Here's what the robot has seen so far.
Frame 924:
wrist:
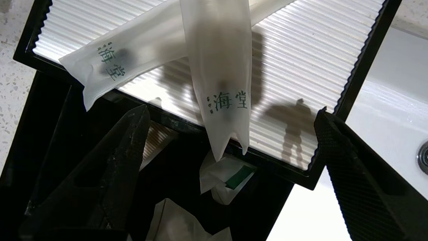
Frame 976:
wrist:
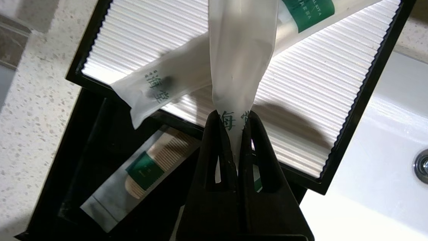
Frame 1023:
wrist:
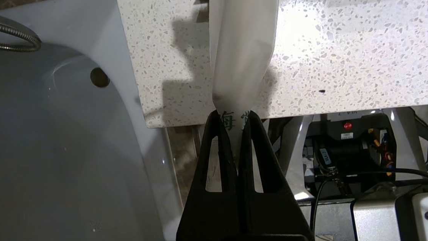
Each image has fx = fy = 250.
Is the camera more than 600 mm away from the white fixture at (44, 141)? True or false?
True.
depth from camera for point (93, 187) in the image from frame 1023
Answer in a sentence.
The camera is 1074 mm from point (93, 187) in the image from frame 1023.
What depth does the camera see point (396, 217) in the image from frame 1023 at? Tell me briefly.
About 322 mm.
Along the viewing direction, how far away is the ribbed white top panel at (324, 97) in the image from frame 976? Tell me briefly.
About 185 mm from the camera.
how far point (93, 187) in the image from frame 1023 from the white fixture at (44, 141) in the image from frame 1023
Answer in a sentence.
They're about 277 mm apart.
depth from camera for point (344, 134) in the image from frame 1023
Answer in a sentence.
The camera is 980 mm from point (344, 134) in the image from frame 1023.
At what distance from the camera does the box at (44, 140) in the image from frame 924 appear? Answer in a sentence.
The depth is 213 mm.
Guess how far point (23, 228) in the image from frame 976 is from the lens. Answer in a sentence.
Point (23, 228) in the image from frame 976 sits about 261 mm away.
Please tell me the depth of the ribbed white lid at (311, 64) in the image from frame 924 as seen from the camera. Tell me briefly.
158 mm from the camera.
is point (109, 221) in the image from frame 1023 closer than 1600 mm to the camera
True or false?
True.
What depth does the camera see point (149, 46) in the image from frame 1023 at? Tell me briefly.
About 286 mm from the camera.
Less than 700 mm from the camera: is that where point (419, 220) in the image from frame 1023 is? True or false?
True.
